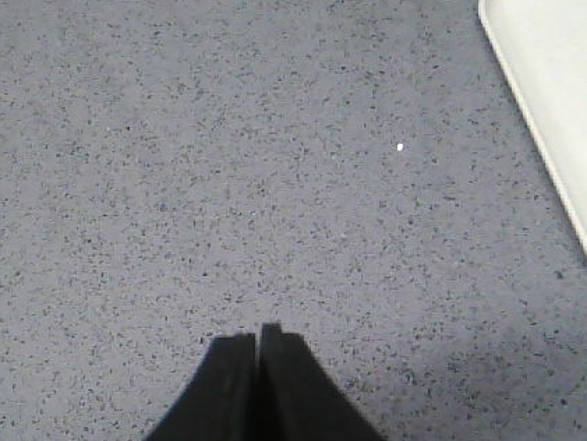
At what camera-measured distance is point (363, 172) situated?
1.279 feet

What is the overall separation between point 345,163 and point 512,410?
15.8 cm

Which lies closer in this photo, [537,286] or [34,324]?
[537,286]

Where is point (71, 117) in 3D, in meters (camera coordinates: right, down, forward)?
(-0.150, -0.069, 0.457)

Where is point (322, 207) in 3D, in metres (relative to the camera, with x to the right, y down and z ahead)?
(0.016, -0.007, 0.385)

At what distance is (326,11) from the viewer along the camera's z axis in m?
0.450

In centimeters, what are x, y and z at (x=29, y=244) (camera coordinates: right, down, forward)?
(-16.3, 1.5, 41.7)

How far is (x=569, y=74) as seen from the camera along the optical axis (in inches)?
15.22

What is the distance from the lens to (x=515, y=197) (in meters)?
0.363

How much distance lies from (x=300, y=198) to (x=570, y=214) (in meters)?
0.140

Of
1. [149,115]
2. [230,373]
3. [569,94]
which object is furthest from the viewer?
[149,115]

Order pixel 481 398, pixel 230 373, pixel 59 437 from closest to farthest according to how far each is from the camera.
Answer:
1. pixel 230 373
2. pixel 481 398
3. pixel 59 437

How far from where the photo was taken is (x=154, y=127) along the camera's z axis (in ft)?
1.435

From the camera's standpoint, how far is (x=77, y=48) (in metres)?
0.485

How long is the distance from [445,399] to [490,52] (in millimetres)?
204

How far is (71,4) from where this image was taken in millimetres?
508

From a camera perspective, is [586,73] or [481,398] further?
[586,73]

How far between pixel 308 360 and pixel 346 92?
32.6 centimetres

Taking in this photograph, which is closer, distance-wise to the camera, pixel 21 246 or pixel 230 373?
pixel 230 373

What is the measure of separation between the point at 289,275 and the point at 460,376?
0.101 metres

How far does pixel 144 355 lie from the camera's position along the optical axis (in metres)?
0.367

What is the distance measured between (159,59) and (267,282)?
7.37 inches

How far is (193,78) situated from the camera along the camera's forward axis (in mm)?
449
